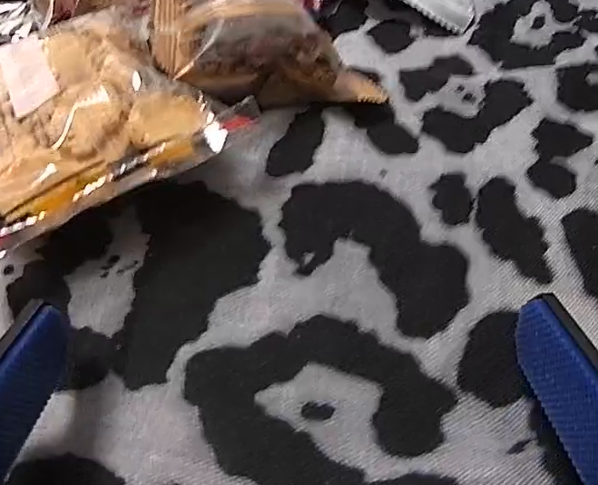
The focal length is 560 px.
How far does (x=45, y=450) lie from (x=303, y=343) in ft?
0.217

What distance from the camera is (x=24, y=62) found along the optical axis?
0.159m

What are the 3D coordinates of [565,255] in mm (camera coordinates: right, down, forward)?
(74, 6, 143)

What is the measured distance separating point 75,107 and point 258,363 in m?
0.084

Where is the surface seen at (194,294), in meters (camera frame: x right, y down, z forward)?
(-0.026, 0.014, 0.141)

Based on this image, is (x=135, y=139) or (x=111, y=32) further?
(x=111, y=32)

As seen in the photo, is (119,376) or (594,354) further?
(119,376)

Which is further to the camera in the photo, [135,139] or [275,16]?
[275,16]

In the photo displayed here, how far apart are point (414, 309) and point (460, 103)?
8.4 cm

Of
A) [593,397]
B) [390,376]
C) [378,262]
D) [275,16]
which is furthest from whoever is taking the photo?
[275,16]

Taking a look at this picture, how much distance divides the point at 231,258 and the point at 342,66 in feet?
0.307

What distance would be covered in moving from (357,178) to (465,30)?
0.098 m

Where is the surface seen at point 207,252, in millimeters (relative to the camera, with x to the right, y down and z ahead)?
(-25, 3, 149)

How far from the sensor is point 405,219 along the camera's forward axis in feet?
0.506

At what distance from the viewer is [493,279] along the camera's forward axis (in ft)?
0.461

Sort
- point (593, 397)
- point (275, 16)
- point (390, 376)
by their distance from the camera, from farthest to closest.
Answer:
point (275, 16) > point (390, 376) > point (593, 397)

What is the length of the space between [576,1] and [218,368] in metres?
0.233

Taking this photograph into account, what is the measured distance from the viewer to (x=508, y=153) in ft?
0.549

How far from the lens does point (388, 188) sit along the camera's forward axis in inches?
6.38

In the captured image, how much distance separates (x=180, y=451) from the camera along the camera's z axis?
0.115 meters

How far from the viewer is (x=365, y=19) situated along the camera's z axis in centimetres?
22.1

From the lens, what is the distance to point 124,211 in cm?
15.8

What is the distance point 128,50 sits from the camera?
15.9cm
